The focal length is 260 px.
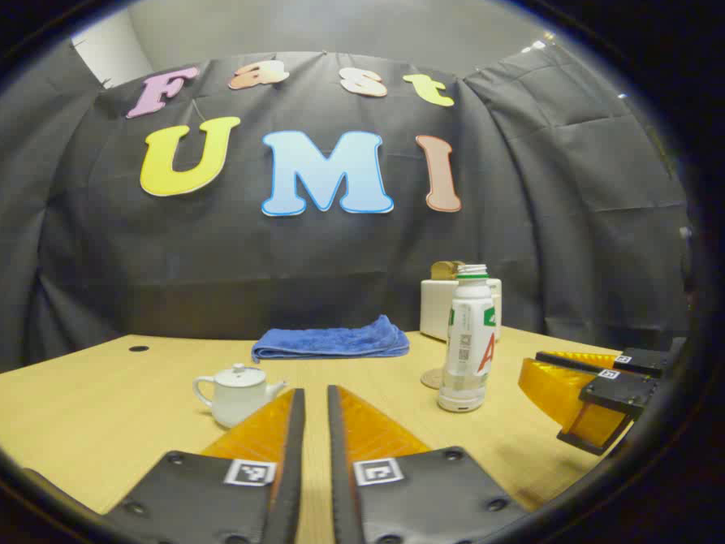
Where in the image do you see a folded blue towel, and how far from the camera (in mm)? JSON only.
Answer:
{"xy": [330, 339], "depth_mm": 605}

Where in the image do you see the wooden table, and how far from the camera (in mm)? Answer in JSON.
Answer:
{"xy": [114, 402], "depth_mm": 205}

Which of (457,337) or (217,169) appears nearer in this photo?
(457,337)

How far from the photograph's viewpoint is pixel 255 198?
0.68 meters

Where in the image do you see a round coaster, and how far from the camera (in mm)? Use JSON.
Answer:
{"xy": [433, 378], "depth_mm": 416}

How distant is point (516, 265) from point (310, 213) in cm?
73.8

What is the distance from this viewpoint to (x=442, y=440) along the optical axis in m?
0.23

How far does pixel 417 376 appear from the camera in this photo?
0.44 metres

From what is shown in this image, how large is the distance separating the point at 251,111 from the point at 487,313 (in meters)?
0.98

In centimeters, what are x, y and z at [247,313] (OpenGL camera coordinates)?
(-32.0, -13.2, -66.7)

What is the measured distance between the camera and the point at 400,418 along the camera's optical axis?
292mm

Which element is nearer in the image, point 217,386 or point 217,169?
point 217,386

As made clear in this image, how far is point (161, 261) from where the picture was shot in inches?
23.42

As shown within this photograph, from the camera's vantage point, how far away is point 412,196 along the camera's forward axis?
80.0 cm

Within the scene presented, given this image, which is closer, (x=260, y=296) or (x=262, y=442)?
(x=262, y=442)

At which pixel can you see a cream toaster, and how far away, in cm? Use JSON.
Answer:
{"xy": [439, 304], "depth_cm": 67.0}

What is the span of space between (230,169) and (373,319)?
26.84 inches

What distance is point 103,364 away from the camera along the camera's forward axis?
31.1 cm

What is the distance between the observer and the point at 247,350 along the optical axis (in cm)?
58.1

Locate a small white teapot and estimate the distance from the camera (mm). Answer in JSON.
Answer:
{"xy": [238, 394], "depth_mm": 240}

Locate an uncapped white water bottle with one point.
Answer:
(468, 341)

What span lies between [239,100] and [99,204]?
0.68 meters

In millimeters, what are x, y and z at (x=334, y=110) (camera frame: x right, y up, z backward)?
(-68, 661, -767)
